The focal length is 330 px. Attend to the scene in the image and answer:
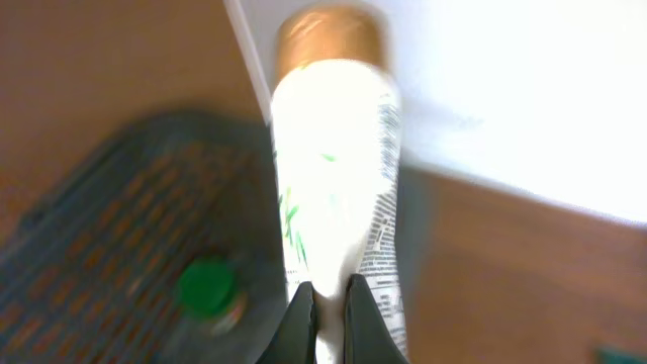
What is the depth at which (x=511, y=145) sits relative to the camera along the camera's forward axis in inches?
20.79

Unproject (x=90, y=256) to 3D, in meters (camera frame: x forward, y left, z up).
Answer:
(0.309, 0.222, -0.070)

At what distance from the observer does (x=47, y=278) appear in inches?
10.99

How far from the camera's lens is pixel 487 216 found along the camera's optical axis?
561 millimetres

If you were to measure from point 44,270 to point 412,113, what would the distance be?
52.7 cm

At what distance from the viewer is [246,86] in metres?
0.690

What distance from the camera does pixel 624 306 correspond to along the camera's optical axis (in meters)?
0.452

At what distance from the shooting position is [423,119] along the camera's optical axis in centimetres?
56.9

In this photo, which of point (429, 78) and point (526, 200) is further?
point (526, 200)

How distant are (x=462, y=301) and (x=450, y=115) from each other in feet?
0.951

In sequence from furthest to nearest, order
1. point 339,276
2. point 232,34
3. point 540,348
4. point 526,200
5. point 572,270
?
point 232,34 > point 526,200 > point 572,270 > point 540,348 > point 339,276

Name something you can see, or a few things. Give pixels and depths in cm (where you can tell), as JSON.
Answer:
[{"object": "grey basket", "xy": [91, 233], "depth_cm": 30.6}, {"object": "round green lid", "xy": [207, 286], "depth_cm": 38.6}, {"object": "bronze-coloured cap", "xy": [332, 36]}, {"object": "white bottle", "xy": [334, 173]}]

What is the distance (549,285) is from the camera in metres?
0.479

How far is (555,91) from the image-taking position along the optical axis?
1.449ft

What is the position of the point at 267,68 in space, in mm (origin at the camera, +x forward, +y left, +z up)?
(648, 112, 226)

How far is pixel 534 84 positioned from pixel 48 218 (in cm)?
57.5

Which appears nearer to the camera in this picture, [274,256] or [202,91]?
[274,256]

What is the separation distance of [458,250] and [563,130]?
23.3 centimetres
